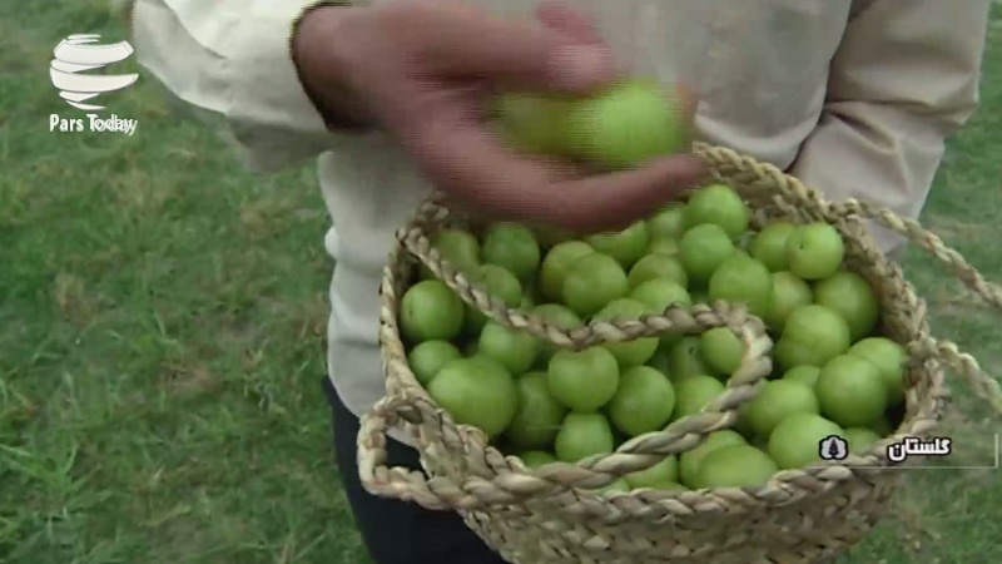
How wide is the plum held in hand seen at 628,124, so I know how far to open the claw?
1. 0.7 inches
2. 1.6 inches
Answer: 2.
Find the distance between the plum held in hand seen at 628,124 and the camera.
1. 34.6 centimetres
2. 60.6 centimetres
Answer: 2.
